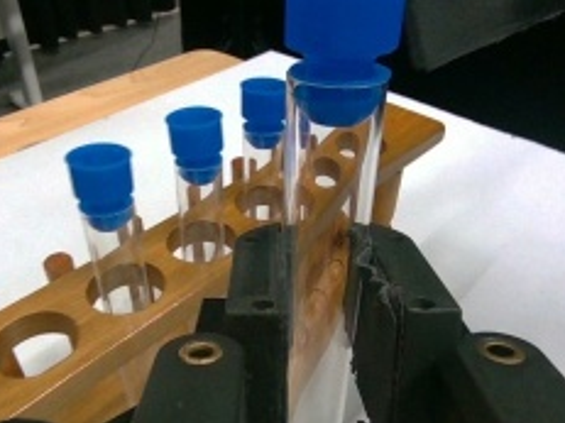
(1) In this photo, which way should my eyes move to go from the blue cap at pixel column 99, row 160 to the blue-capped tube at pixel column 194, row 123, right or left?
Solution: Right
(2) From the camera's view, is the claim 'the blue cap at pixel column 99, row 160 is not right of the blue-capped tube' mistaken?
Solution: No
